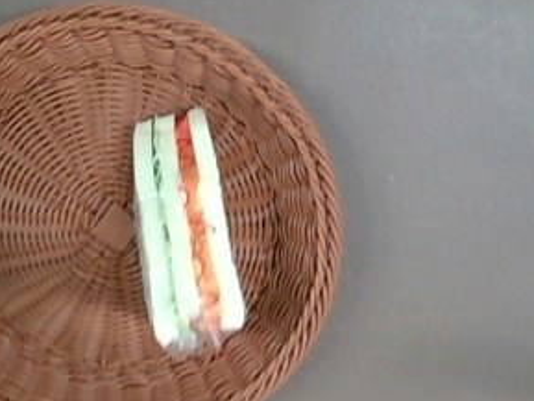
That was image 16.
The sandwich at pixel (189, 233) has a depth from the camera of 15.9 inches.
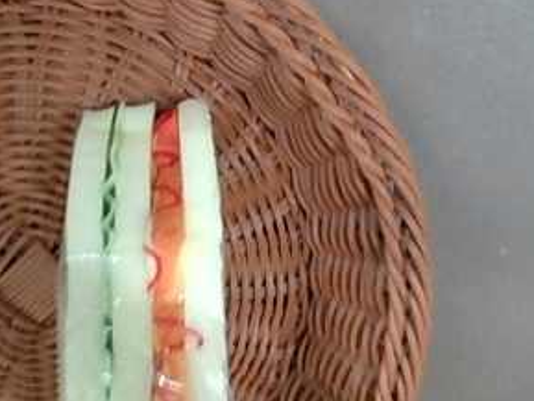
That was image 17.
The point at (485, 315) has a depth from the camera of 12.0 inches.
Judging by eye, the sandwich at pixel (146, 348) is 7.7 inches from the camera.
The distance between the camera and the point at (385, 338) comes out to 9.9 inches.
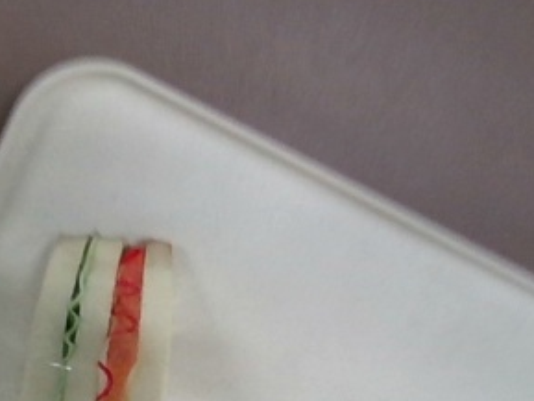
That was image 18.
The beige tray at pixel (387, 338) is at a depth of 11.9 inches.
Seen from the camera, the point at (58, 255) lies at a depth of 10.8 inches.
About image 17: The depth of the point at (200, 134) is 9.3 inches.
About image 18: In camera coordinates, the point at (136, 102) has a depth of 10.8 inches.
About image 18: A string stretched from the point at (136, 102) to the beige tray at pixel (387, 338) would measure 5.6 inches.
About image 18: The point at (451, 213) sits 11.9 inches from the camera.
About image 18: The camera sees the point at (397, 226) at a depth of 11.7 inches.
